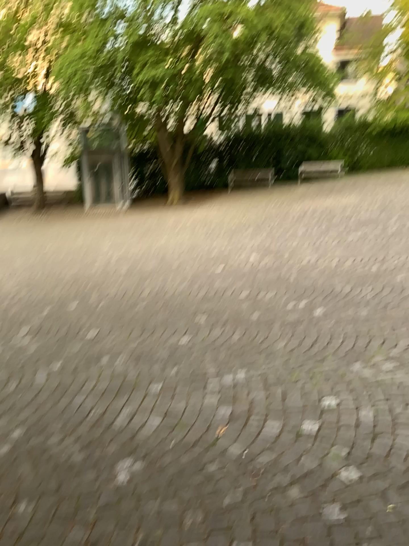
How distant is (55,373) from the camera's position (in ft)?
12.2

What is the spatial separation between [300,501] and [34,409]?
1.96 m

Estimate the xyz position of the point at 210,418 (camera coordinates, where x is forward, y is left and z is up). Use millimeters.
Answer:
(2881, -35, -930)

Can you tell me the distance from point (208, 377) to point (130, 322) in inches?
65.9

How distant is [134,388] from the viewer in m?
3.35

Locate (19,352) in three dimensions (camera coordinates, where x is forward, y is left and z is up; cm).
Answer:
(428, 176, -76)

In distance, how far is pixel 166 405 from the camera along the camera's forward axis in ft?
10.1

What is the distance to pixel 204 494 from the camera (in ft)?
7.41

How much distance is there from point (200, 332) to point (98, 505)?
2222 mm

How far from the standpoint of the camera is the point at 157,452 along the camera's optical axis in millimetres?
2605

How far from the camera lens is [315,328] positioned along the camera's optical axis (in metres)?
4.18

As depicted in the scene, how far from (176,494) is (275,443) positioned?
63 cm

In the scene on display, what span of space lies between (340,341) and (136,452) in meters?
2.02

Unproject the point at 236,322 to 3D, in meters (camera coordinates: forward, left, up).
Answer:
(4.54, -0.31, -0.51)

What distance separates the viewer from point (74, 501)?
7.55 feet

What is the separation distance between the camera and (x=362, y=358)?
3482mm

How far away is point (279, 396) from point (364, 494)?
95 centimetres

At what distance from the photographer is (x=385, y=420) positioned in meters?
2.68
